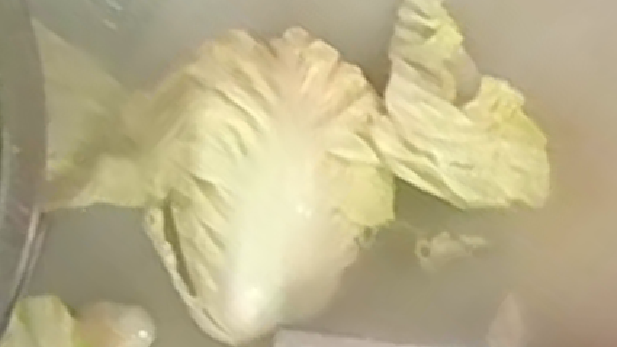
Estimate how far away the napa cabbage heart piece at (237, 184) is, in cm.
53.6
